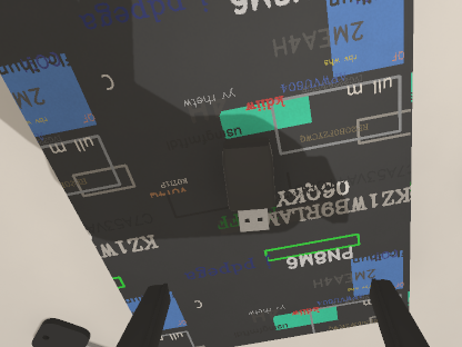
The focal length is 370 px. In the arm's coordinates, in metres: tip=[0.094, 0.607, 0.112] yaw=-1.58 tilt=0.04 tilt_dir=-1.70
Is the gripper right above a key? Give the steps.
Key: pixel (67, 340)
Spot straight below the gripper: (265, 228)
Gap right in the image ≈ -0.117 m
Gap up in the image ≈ -0.090 m
Image right, in the arm's axes = (cos(yaw), sin(yaw)) = (cos(-1.58), sin(-1.58)) = (-0.009, -1.000)
Image up, in the arm's axes = (-sin(yaw), cos(yaw)) = (1.000, -0.009)
Move = gap right · image right + gap up · image up = -0.117 · (-0.009, -1.000) + (-0.090) · (1.000, -0.009) = (-0.089, 0.118) m
Target = tip + move = (0.094, 0.607) + (-0.089, 0.118) = (0.005, 0.725) m
Length of the move = √((-0.089)² + 0.118²) = 0.148 m
Lined up (within 0.02 m)? 0.148 ≥ 0.02, so no
